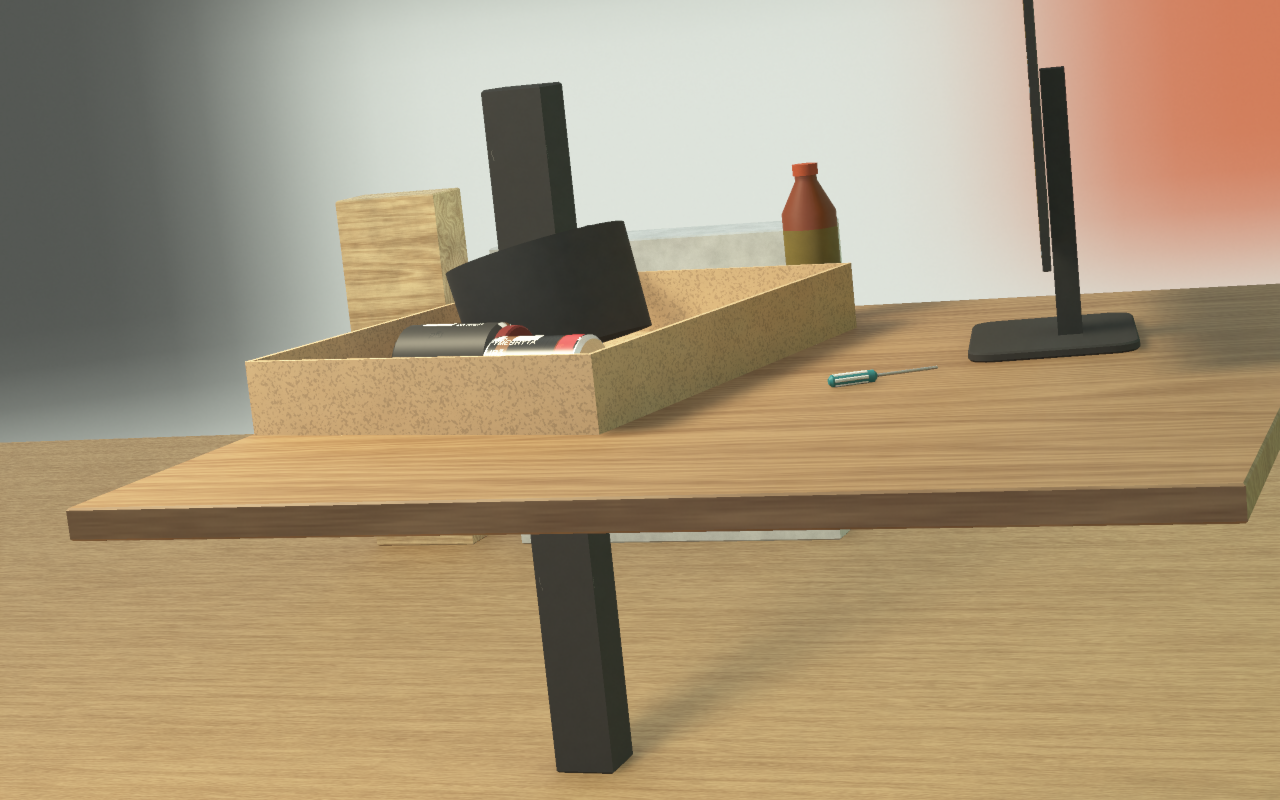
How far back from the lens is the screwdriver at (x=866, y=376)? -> 220 cm
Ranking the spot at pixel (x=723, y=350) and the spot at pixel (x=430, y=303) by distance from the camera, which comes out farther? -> The spot at pixel (x=430, y=303)
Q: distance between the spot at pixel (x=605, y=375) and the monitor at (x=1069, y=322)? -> 53 cm
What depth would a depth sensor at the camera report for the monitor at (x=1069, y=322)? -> 232 cm
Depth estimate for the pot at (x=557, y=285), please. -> 234 cm
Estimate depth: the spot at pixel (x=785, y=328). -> 243 cm
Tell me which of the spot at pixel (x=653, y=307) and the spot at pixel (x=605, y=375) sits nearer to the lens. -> The spot at pixel (x=605, y=375)
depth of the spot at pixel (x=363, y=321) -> 583 cm
